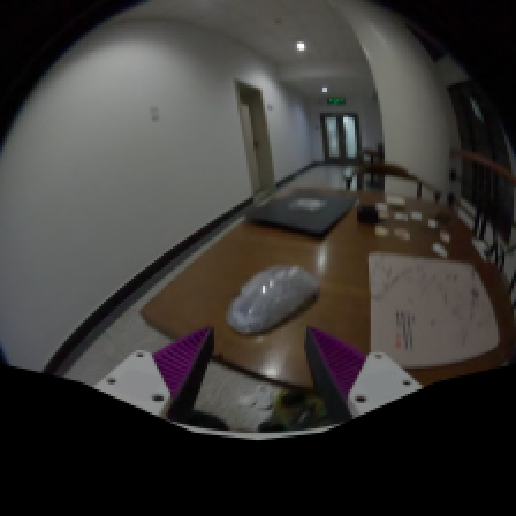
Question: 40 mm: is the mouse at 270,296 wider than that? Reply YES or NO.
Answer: YES.

